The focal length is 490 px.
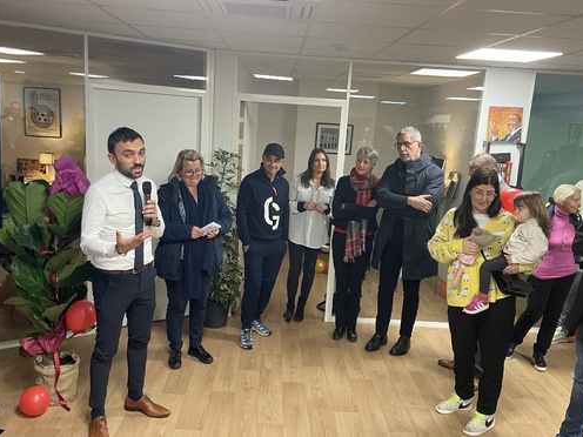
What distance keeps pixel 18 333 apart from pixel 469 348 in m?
3.49

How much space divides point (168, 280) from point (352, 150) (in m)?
2.15

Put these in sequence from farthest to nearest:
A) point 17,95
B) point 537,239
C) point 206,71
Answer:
1. point 206,71
2. point 17,95
3. point 537,239

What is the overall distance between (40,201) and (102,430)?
1.46 metres

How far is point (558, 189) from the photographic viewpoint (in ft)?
12.7

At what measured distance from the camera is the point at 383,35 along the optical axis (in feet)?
11.3

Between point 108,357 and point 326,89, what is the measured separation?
3.12 metres

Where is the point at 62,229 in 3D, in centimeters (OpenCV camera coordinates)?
(-142, 7, 307)

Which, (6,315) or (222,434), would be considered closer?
(222,434)

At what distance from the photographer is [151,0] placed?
9.16 feet

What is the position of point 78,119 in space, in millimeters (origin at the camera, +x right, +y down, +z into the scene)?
(-1746, -813, 4047)

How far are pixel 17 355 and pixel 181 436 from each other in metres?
1.74

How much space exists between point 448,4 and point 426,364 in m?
2.85

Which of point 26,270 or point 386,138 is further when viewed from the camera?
point 386,138

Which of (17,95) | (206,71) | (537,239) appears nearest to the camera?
(537,239)

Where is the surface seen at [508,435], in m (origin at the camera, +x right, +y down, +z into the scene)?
(1.40, 1.40, 3.18)

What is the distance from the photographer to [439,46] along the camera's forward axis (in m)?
3.72

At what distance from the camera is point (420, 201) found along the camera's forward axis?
12.4 ft

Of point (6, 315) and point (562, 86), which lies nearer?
point (6, 315)

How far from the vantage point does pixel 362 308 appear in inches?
196

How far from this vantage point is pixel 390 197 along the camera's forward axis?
3.92 metres

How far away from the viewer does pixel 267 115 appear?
4833 mm

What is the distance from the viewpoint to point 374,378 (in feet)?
12.6
